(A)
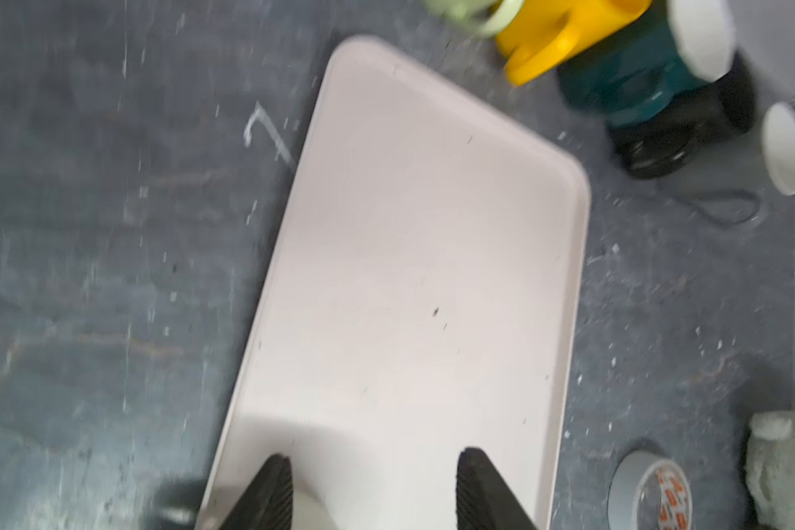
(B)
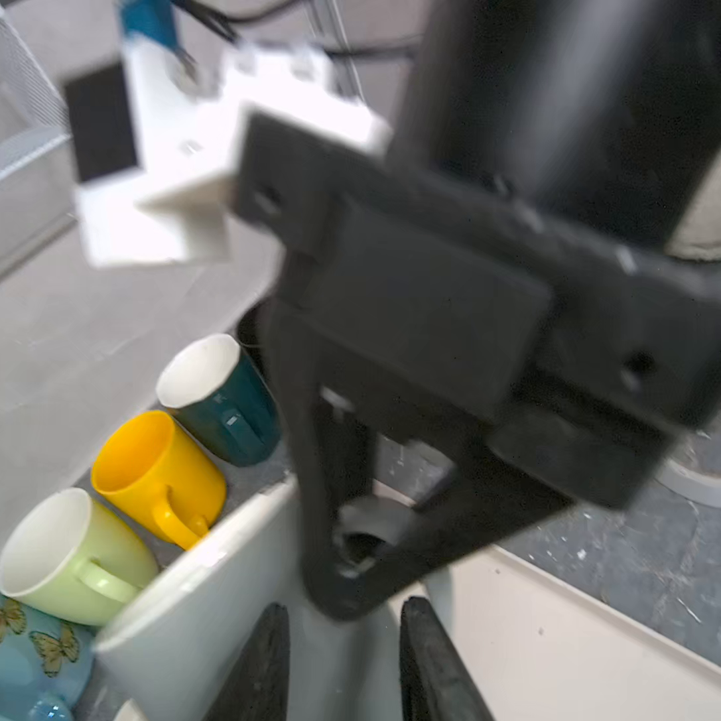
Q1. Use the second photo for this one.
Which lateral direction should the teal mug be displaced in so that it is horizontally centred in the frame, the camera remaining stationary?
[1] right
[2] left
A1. 1

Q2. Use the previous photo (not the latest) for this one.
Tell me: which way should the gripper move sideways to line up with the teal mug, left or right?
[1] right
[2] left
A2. 1

